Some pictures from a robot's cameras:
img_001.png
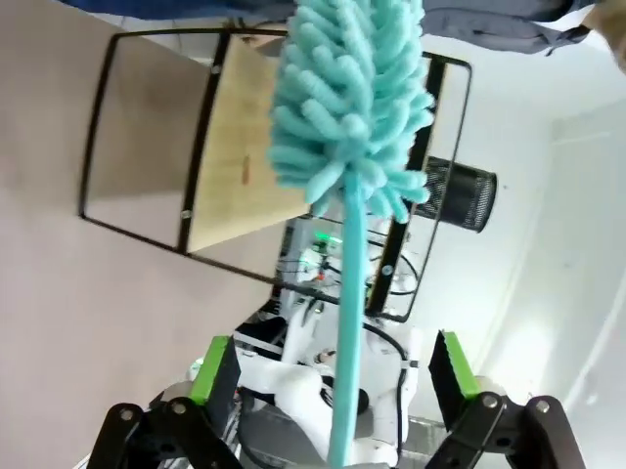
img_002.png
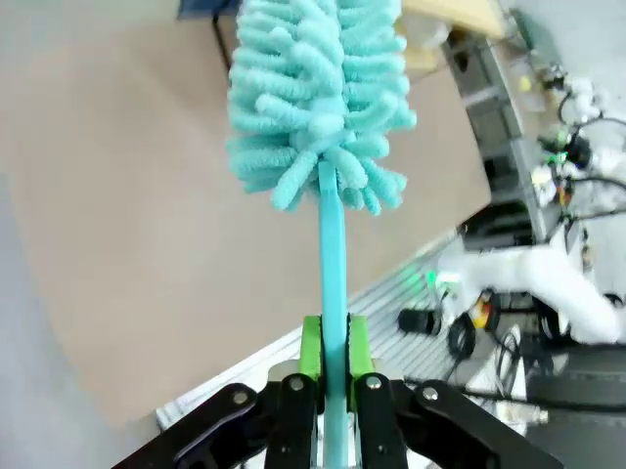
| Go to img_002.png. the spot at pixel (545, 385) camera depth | 2.8 meters. |
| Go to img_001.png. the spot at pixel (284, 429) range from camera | 3.4 meters. |
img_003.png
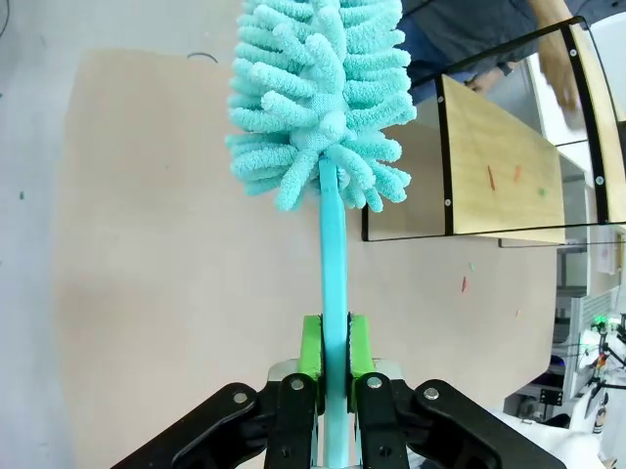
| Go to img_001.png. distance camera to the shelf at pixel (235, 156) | 0.3 meters. |
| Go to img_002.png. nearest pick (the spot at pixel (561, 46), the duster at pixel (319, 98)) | The duster at pixel (319, 98). |
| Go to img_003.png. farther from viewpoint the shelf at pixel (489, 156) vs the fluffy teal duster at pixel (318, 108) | The shelf. |
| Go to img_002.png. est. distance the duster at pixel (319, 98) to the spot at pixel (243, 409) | 0.1 meters. |
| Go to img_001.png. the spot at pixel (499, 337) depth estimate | 3.3 meters. |
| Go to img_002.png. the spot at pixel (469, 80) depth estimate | 3.0 meters. |
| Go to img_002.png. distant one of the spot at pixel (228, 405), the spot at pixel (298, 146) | The spot at pixel (298, 146). |
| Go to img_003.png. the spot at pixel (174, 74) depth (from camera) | 0.4 meters. |
